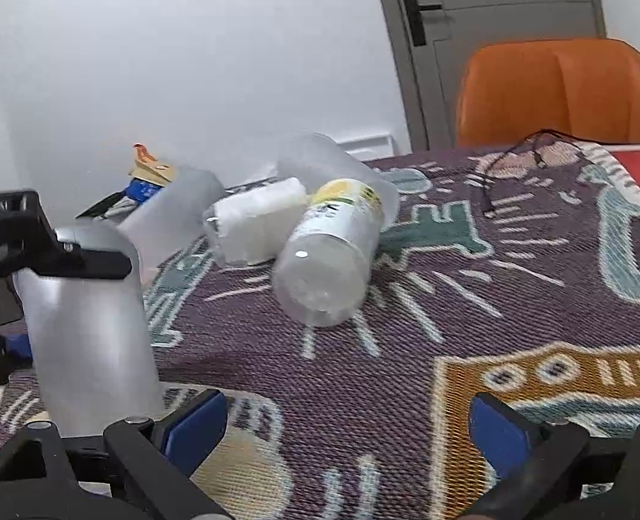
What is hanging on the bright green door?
The door is grey, not green.
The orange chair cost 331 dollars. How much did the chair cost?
331 dollars
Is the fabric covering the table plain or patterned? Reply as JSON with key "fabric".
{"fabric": "patterned"}
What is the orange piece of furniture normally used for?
Sitting on
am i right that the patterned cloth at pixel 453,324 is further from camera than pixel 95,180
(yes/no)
no
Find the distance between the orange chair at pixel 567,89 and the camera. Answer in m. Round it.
0.7 m
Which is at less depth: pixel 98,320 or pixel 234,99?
pixel 98,320
